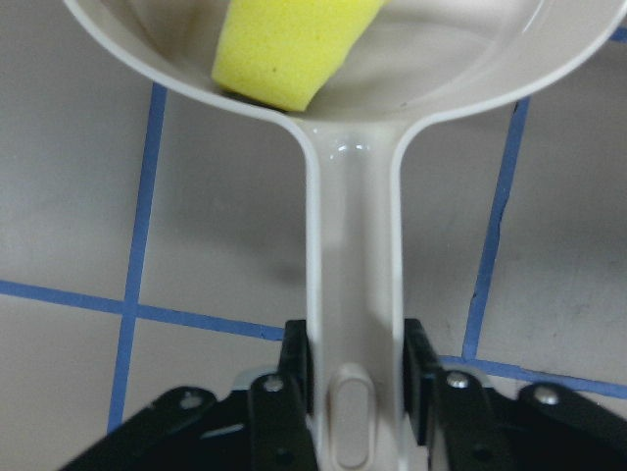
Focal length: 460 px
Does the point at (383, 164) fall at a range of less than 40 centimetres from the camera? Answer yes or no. Yes.
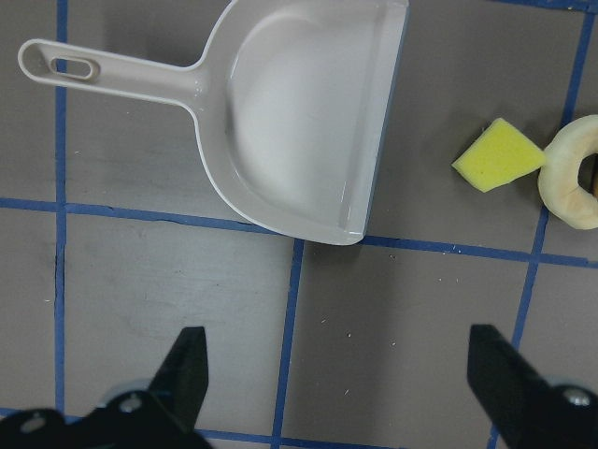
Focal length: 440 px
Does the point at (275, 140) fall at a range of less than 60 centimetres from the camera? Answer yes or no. Yes.
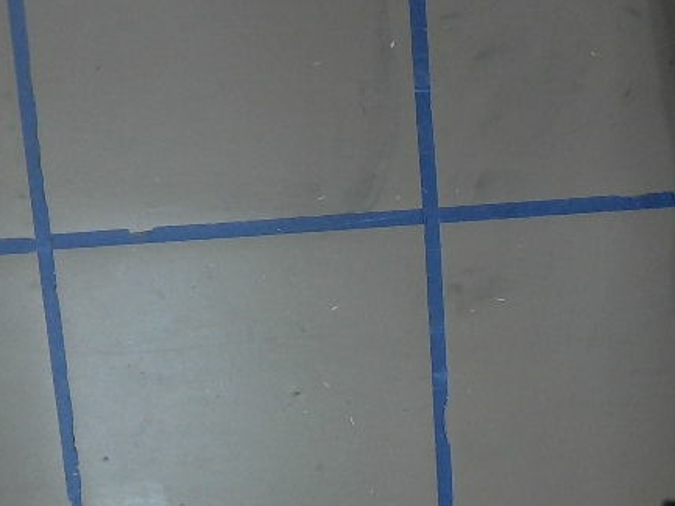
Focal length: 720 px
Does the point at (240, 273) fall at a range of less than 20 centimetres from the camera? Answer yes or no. No.
